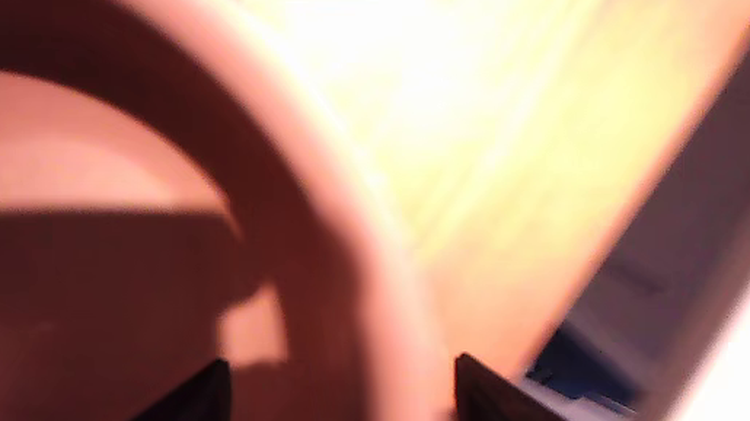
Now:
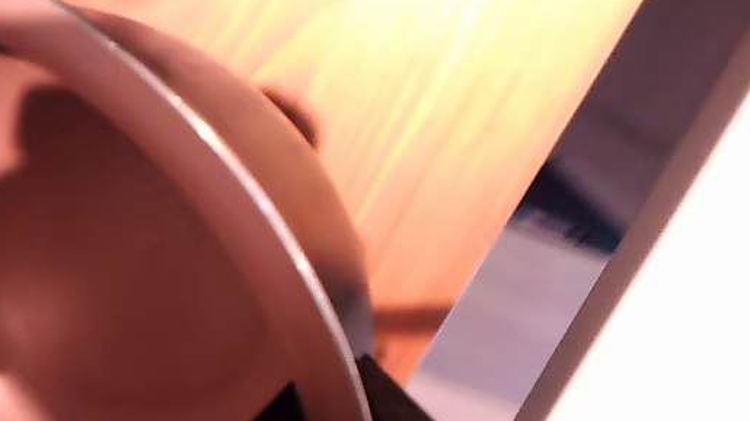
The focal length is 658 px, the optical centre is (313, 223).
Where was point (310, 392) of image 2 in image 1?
on the gripper
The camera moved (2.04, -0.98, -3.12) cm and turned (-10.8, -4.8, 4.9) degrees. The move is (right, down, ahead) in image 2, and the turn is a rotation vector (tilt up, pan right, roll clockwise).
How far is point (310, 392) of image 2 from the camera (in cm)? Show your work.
Same point in image 1: it moves with the camera, so can't triangulate
Estimated depth ~ 9.7 cm
